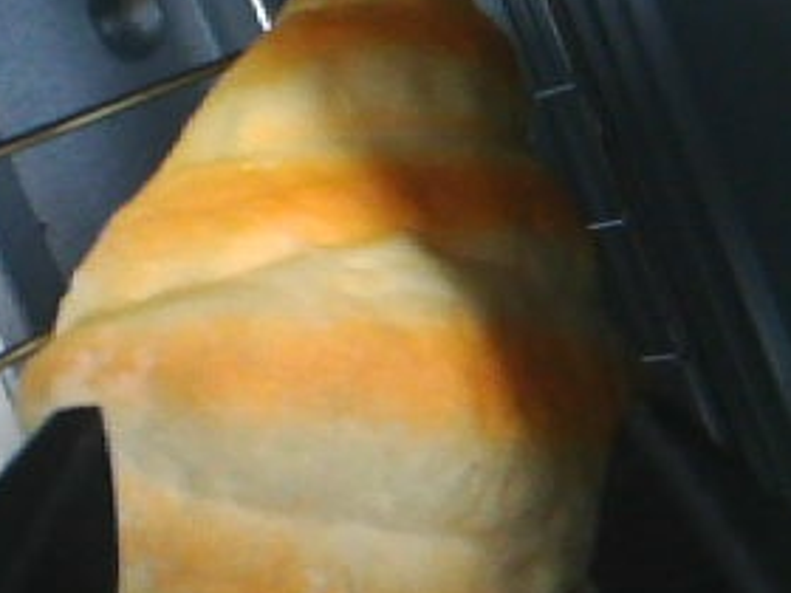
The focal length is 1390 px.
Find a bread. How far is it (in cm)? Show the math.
Position in the image: (331, 334)
Endpoints: (26, 379), (620, 379)
Span in pixels = 620 - 26 = 594 px
Actual span ≈ 5.4 cm
Depth = focal length × actual span / span in pixels = 1390 × 5.4 / 594 = 12.6 cm
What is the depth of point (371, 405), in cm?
11.1
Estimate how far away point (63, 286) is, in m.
0.214
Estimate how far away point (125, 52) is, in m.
0.233
